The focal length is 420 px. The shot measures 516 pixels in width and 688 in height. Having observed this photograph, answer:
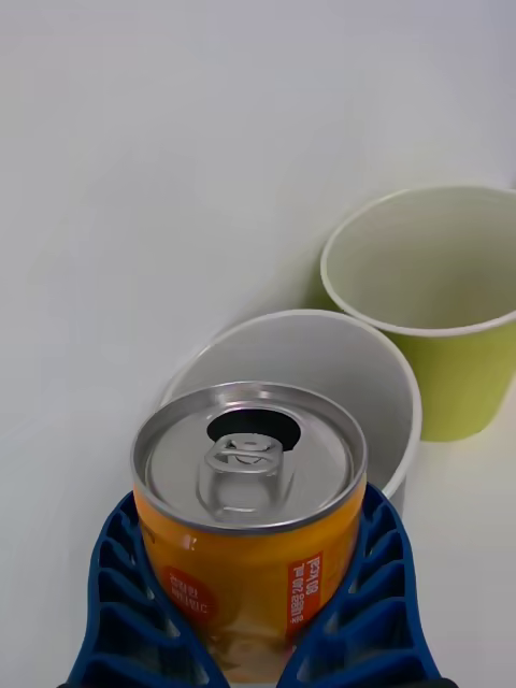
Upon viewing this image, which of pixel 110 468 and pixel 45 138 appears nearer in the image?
pixel 45 138

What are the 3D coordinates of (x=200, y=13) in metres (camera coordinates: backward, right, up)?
(-0.281, -0.038, 0.224)

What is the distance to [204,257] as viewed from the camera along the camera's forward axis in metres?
0.353

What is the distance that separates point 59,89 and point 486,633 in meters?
0.536

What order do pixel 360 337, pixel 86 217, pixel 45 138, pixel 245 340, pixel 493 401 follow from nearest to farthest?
pixel 45 138
pixel 86 217
pixel 360 337
pixel 245 340
pixel 493 401

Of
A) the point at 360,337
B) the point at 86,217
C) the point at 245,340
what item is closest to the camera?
the point at 86,217

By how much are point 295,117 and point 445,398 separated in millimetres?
293

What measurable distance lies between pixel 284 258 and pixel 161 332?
5.68 inches

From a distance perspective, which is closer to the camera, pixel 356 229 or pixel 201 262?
pixel 201 262

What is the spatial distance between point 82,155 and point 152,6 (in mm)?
102

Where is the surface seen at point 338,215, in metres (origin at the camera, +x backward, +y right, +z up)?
(-0.444, 0.086, 0.138)

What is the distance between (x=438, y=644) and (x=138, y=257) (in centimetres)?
42.8

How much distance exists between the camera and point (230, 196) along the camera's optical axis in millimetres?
349

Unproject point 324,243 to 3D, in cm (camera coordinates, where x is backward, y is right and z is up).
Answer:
(-44.6, 7.1, 10.9)

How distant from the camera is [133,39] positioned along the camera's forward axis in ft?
0.857

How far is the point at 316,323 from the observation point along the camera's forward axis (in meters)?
0.374

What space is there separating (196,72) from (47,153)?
120 millimetres

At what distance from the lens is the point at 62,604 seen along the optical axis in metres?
0.395

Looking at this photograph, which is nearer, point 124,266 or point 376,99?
point 124,266

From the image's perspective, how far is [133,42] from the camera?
262 millimetres

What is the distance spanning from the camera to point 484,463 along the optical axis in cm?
46.9

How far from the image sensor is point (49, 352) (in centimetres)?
29.6

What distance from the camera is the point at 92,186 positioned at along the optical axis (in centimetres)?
27.7
